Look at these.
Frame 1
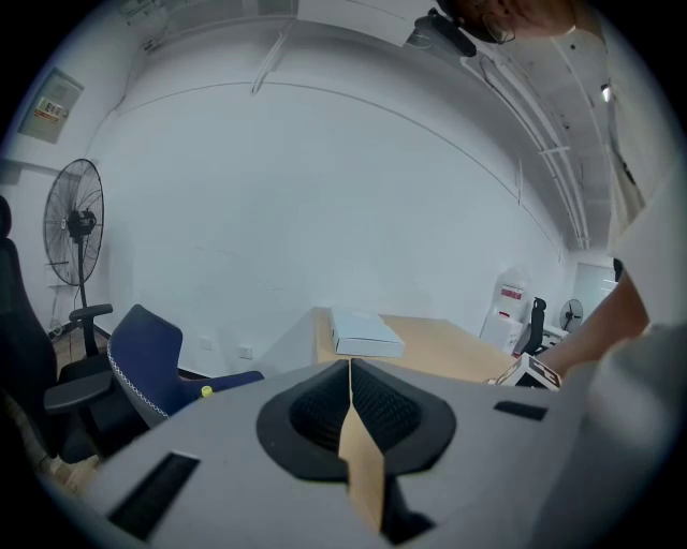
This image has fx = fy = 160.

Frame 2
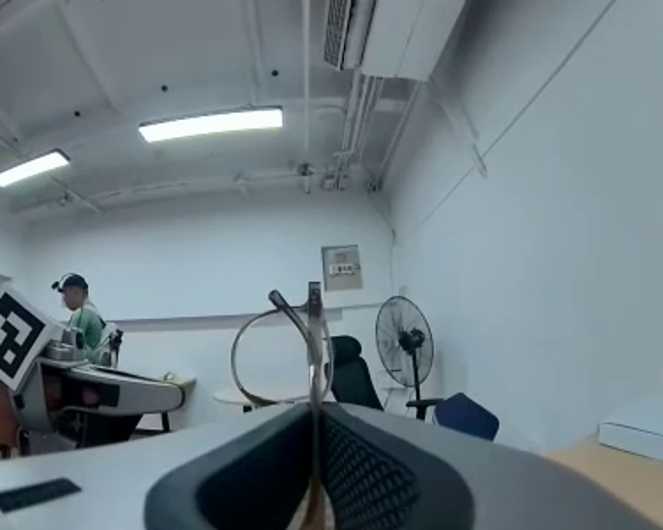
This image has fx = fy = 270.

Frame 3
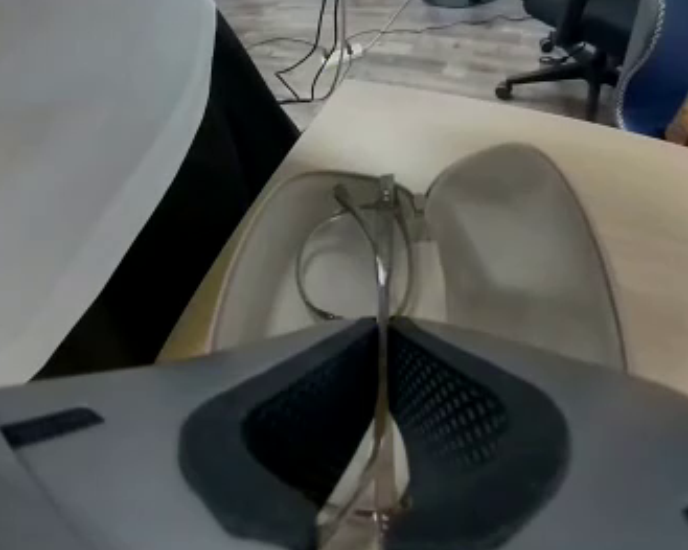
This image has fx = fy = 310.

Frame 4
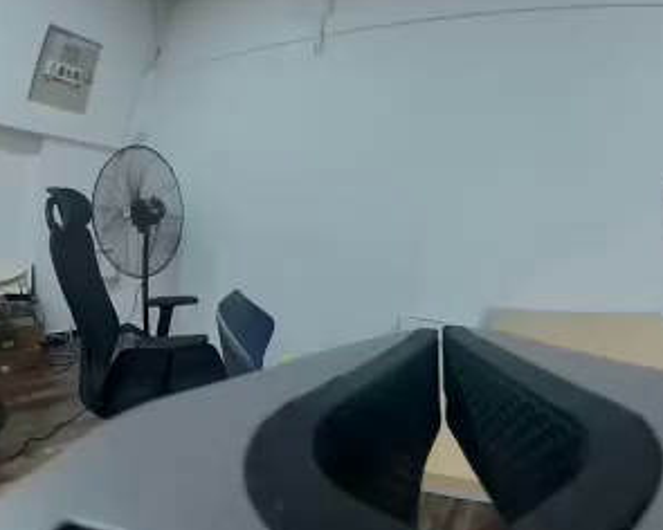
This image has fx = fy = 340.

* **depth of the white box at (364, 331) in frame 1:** 53.7 centimetres
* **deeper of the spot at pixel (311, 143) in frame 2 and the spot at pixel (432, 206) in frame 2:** the spot at pixel (311, 143) in frame 2
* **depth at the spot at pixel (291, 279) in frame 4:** 188.3 centimetres
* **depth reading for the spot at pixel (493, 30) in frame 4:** 113.2 centimetres
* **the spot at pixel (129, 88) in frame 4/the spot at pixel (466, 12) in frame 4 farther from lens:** the spot at pixel (129, 88) in frame 4
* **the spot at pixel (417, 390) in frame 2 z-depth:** 202.9 centimetres
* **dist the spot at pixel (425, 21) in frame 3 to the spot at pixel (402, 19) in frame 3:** 13.9 centimetres
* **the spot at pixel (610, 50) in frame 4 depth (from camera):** 87.6 centimetres
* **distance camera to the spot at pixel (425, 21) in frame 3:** 120.7 centimetres
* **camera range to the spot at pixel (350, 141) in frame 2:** 257.8 centimetres
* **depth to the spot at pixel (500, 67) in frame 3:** 99.1 centimetres
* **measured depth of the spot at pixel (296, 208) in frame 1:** 79.7 centimetres
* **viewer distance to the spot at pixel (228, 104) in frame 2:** 223.7 centimetres
